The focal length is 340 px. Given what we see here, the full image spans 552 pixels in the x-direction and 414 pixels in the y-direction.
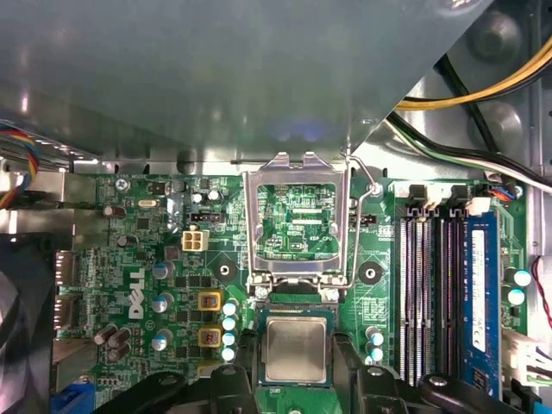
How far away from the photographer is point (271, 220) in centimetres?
17.9

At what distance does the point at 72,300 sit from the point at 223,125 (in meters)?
0.13

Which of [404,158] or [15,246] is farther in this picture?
[404,158]

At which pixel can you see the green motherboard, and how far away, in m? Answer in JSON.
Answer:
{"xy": [154, 259], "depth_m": 0.179}

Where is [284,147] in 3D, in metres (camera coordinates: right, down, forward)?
(0.004, -0.028, 0.153)

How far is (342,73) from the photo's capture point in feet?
0.25

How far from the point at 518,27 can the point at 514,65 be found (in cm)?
2.2

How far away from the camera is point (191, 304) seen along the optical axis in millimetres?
178

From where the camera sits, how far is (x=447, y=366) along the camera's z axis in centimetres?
16.8

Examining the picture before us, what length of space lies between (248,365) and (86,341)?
9.7cm

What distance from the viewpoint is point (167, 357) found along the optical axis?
0.18 meters

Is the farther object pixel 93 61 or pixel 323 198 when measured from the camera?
pixel 323 198

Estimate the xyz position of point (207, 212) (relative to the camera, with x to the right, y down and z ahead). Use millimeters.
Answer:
(-36, 1, 177)

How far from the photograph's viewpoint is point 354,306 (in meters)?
0.17

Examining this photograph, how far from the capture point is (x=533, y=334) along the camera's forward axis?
0.18 m

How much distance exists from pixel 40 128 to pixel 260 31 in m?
0.11

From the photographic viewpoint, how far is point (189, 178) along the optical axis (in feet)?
0.59

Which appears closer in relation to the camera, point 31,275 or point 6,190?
point 31,275
